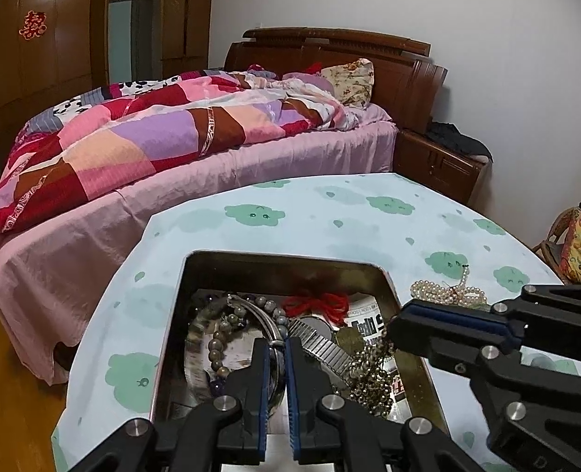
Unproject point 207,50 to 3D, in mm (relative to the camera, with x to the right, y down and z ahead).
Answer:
(-946, -2305, 2854)

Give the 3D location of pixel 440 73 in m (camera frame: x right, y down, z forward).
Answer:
(0.902, -1.007, 1.352)

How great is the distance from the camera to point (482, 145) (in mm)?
1409

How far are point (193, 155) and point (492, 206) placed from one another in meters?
1.785

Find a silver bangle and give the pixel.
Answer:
[271,324]

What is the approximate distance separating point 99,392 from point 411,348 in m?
0.186

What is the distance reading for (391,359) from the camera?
17.4 centimetres

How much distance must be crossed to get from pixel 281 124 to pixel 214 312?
103.3 centimetres

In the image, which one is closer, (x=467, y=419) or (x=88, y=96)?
(x=467, y=419)

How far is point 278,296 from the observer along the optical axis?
22.1 cm

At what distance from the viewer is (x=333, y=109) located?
4.099 ft

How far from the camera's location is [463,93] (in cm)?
141.3

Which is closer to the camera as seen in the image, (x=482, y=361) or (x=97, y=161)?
(x=482, y=361)

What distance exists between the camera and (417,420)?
0.200ft

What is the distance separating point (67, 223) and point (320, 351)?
2.174 ft

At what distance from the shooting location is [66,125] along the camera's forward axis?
750 millimetres

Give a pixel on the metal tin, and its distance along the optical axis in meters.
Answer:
[381, 285], 0.209 meters

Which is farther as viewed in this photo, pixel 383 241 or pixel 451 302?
pixel 383 241

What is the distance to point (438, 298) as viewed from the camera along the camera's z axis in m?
0.245
